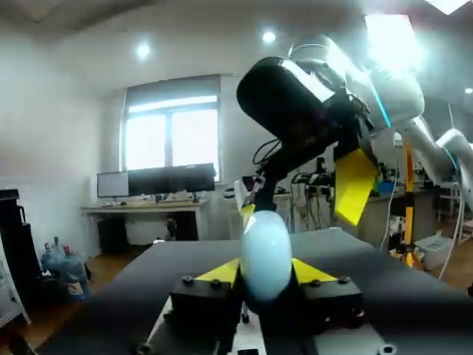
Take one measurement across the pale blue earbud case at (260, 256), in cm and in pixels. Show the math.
True size ≈ 2.7 cm
Edge pixels: (241, 256), (292, 256)
Apparent size = 292 - 241 = 51 px
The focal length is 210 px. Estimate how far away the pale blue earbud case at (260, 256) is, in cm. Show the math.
Depth = focal length · true size / apparent size = 210 · 2.7 / 51 = 11.1 cm
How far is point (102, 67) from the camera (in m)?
1.88
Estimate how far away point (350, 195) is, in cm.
10.9
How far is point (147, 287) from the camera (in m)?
0.35
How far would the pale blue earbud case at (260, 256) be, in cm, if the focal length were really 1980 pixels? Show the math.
Depth = focal length · true size / apparent size = 1980 · 2.7 / 51 = 104.8 cm
